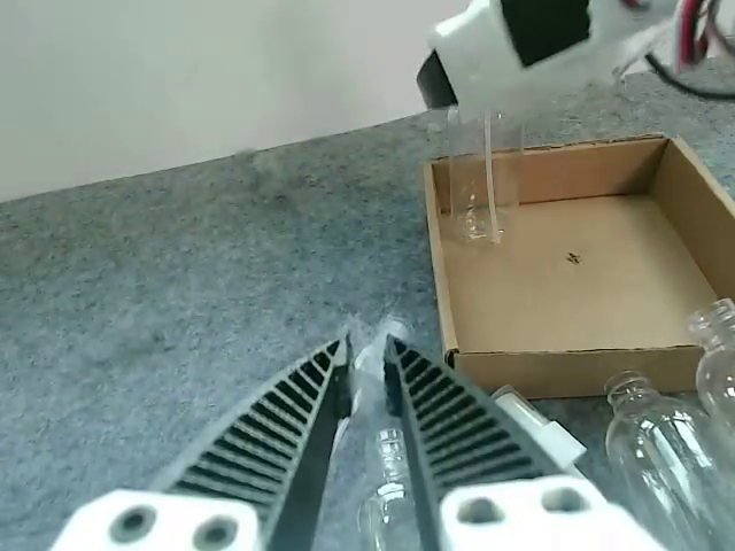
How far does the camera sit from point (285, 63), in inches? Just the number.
16.1
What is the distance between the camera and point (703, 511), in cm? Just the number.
20.4
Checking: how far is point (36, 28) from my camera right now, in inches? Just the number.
14.4
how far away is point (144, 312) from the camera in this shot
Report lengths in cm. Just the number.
32.2
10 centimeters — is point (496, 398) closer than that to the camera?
No.
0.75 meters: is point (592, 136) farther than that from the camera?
No.
